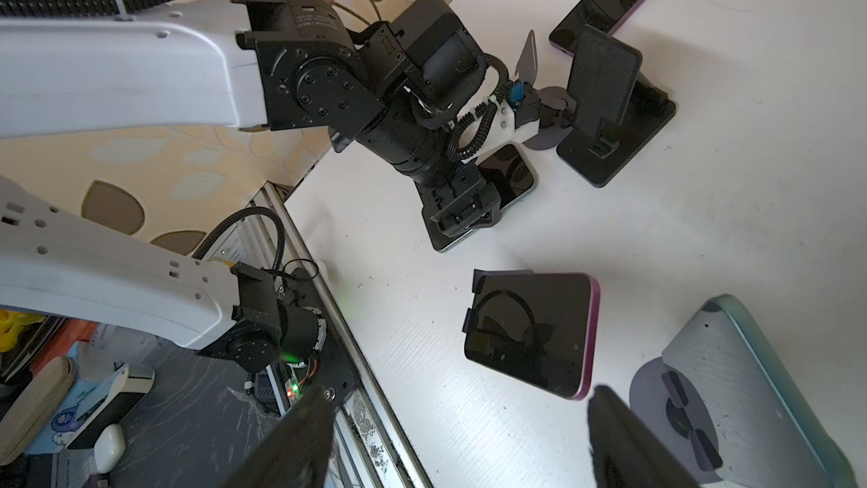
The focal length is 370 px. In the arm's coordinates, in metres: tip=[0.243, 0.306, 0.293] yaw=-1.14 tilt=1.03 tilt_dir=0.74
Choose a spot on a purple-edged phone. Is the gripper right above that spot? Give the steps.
Purple-edged phone: at (530, 331)
Spot straight below the gripper: (606, 410)
Gap right in the picture ≈ -0.029 m
Gap up in the picture ≈ 0.046 m
Picture right, in the arm's axes = (cos(yaw), sin(yaw)) = (cos(-1.14), sin(-1.14)) = (0.418, -0.909)
Picture up, in the arm's axes = (-sin(yaw), cos(yaw)) = (0.909, 0.418)
Move = gap right * picture right + gap up * picture up = -0.029 * (0.418, -0.909) + 0.046 * (0.909, 0.418) = (0.030, 0.046) m
New position = tip + move = (0.243, 0.306) + (0.030, 0.046) = (0.273, 0.352) m
Distance to move = sqrt(0.030^2 + 0.046^2) = 0.055 m
Lined up (within 0.02 m)? 0.055 >= 0.02, so no
